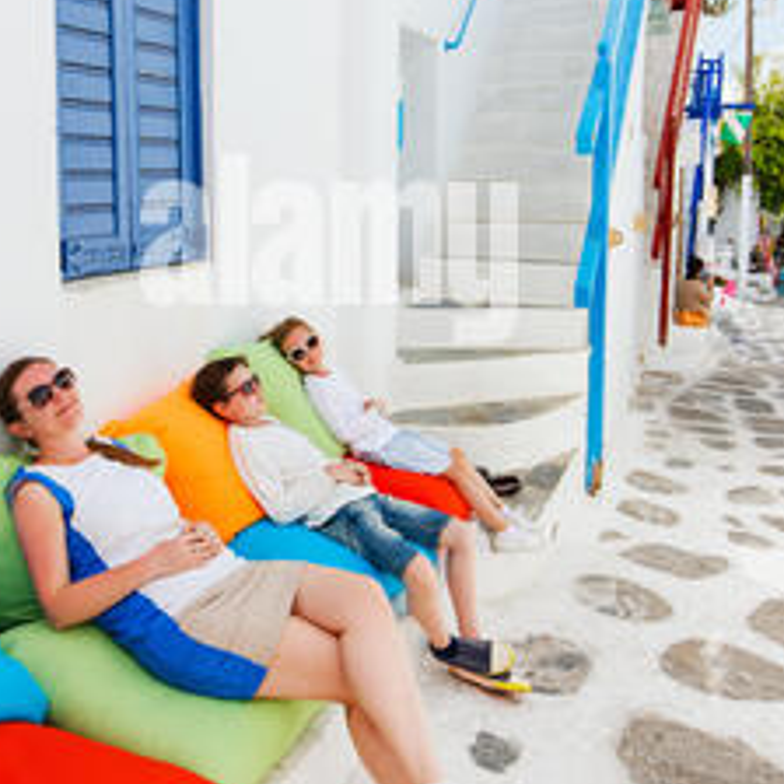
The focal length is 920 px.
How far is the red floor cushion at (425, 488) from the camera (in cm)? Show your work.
Endpoints: (369, 472), (467, 503)
Actual span ≈ 35.3 cm
Span in the image = √((467 - 369)² + (503 - 472)²) = 103 px
Distance = focal length × actual span / span in the image = 920 × 35.3 / 103 = 315.3 cm
